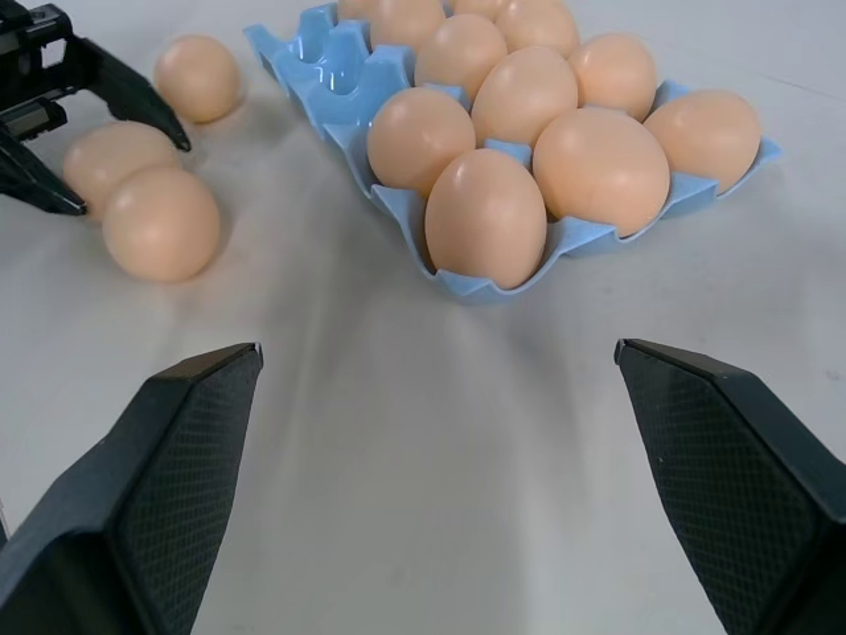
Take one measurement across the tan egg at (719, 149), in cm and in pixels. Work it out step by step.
Physical span: about 3.7 cm
Opposite edges: (686, 96), (738, 180)
Apparent span = sqrt((738 - 686)^2 + (180 - 96)^2) = 99 px
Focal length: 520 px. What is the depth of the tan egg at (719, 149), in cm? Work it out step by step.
Distance from the camera = focal length * physical span / apparent span = 520 * 3.7 / 99 = 19.4 cm
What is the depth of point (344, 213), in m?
0.230
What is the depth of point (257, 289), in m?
0.204
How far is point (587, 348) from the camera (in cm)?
17.5
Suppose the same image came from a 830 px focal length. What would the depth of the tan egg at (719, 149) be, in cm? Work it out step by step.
Distance from the camera = focal length * physical span / apparent span = 830 * 3.7 / 99 = 31.0 cm
